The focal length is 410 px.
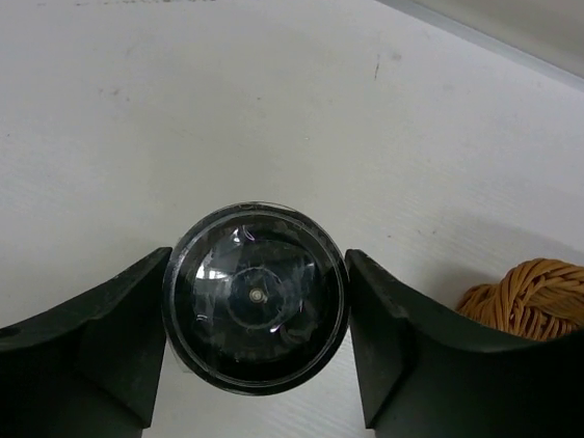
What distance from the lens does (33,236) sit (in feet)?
0.82

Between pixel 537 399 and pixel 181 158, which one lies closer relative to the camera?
pixel 537 399

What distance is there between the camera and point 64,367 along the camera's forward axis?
0.07 metres

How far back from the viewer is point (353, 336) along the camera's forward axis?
128 millimetres

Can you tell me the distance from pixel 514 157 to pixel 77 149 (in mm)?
321

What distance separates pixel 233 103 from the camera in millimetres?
294

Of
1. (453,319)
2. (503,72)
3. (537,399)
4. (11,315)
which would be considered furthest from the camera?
(503,72)

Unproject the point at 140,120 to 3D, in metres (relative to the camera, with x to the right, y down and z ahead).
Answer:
(-0.107, -0.069, 0.280)

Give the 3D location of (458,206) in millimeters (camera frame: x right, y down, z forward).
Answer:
(120, -9, 298)

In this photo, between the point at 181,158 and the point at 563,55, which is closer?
the point at 181,158

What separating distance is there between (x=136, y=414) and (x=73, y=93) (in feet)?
0.83

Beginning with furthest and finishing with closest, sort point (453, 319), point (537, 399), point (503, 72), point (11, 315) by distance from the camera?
1. point (503, 72)
2. point (11, 315)
3. point (453, 319)
4. point (537, 399)

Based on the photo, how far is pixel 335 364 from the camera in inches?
10.05

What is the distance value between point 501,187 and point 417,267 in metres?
0.10

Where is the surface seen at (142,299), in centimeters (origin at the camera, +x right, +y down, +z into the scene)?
(-4.0, 2.2, 10.7)

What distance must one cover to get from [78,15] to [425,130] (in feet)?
0.91

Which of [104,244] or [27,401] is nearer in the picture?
[27,401]

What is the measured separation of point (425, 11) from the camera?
0.34 m

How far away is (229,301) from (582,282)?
20.6 centimetres

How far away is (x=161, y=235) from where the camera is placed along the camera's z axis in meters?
0.26

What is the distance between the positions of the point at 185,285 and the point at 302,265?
0.04 metres

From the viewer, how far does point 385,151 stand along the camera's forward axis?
11.86 inches

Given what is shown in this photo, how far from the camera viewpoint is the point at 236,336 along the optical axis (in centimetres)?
12.6
